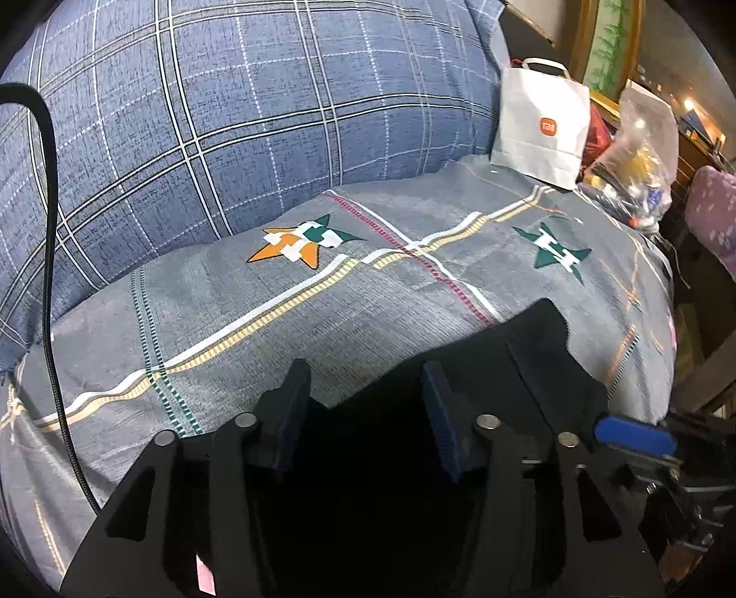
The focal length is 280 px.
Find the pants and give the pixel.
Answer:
(543, 341)

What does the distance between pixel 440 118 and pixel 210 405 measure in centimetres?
46.5

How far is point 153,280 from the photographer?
0.209m

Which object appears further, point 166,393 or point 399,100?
point 399,100

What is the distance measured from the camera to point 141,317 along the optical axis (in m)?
0.181

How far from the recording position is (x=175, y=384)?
0.147 m

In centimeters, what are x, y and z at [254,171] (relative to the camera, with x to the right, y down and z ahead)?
(-11.7, -13.9, 26.4)

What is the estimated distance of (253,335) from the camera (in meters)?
0.177

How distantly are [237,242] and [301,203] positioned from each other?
0.105 meters

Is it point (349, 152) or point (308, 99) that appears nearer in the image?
point (308, 99)

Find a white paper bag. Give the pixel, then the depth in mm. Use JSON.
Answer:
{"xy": [538, 124], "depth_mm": 360}

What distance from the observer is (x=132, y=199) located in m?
0.190

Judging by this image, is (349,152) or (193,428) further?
(349,152)

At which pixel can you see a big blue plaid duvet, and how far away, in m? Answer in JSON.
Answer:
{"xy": [239, 120], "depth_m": 0.222}

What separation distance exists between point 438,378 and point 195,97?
30.5cm

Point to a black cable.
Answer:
[51,276]

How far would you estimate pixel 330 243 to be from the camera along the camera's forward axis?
0.243m

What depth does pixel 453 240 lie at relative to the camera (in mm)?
252

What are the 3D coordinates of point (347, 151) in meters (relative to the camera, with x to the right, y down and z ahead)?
(-0.021, -0.187, 0.317)

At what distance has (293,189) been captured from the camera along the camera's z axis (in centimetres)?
30.9

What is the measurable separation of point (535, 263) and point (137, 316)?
364 mm
